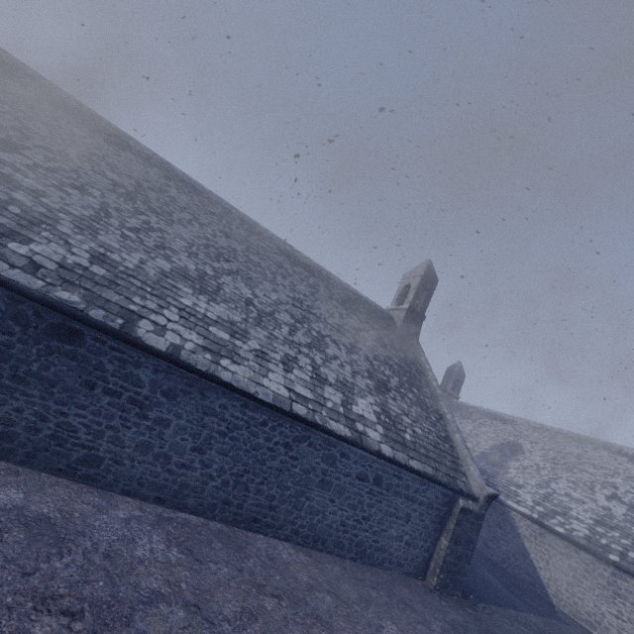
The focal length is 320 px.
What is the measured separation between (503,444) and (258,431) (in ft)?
72.1

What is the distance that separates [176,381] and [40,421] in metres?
2.39

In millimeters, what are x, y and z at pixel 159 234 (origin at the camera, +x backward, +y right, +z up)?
(-9211, -4562, 2403)

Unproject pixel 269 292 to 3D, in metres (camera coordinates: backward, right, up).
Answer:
(-10.84, -1.61, 0.83)

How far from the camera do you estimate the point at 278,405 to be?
25.0ft

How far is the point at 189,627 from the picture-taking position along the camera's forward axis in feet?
14.0

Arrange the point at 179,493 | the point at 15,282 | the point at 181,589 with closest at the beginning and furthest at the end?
the point at 181,589, the point at 15,282, the point at 179,493

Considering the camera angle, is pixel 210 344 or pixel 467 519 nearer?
pixel 210 344

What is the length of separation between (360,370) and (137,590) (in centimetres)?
804

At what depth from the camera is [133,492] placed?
6508 millimetres

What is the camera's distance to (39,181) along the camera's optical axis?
766cm

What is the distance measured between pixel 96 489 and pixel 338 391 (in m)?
6.07

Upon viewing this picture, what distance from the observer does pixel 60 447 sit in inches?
237

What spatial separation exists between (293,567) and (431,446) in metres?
5.93

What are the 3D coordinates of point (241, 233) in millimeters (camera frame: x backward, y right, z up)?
(-12773, -3054, 3373)

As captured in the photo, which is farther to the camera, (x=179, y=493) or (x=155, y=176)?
(x=155, y=176)

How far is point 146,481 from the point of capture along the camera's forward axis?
6.61 metres

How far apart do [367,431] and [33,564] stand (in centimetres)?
716

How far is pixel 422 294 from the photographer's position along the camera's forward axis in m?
17.6

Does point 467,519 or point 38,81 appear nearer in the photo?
point 467,519

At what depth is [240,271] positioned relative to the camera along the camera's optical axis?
10.6 meters

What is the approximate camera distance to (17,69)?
1073 centimetres

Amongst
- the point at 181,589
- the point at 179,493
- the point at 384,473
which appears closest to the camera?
the point at 181,589
